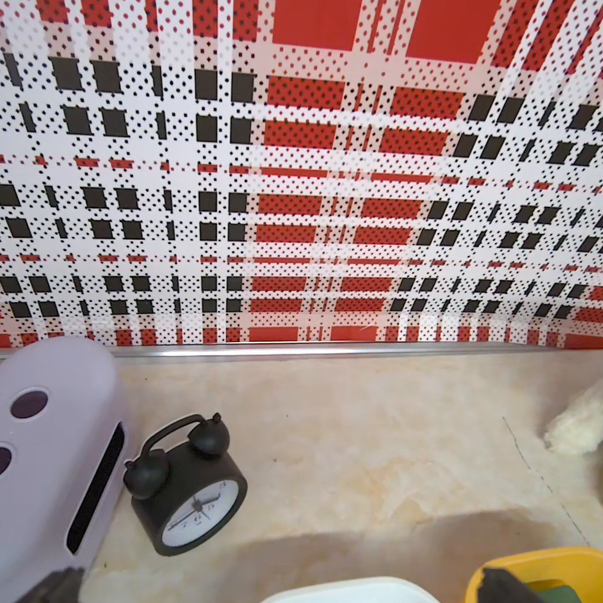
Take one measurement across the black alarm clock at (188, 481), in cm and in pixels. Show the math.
Actual size ≈ 8.2 cm
Opposite edges: (133, 510), (232, 460)
Size in the image = √((232 − 133)² + (510 − 460)²) = 111 px
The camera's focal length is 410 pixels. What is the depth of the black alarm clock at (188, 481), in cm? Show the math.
Depth = focal length × actual size ÷ size in the image = 410 × 8.2 ÷ 111 = 30.3 cm
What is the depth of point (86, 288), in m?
0.482
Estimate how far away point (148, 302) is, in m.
0.510
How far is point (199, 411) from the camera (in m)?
0.457
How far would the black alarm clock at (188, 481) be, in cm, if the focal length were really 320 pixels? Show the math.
Depth = focal length × actual size ÷ size in the image = 320 × 8.2 ÷ 111 = 23.6 cm
